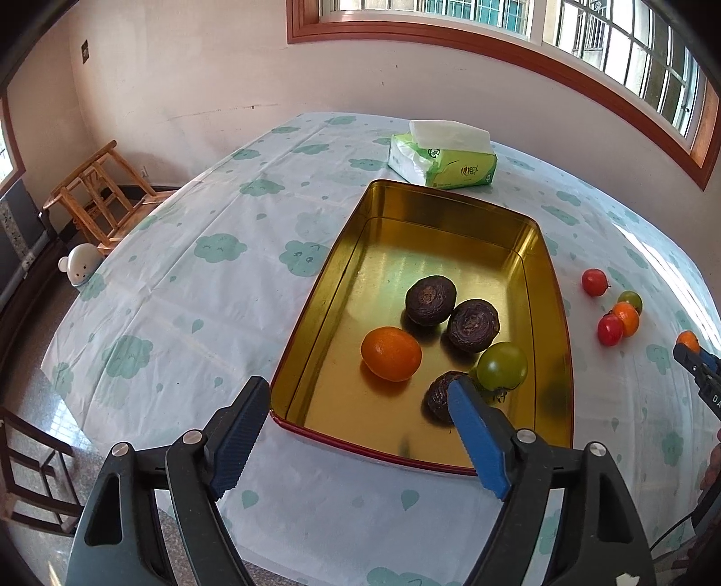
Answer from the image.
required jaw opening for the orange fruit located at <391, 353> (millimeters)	39
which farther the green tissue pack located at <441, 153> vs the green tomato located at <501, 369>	green tissue pack
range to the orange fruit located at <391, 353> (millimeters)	167
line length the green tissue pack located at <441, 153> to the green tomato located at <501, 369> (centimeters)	27.0
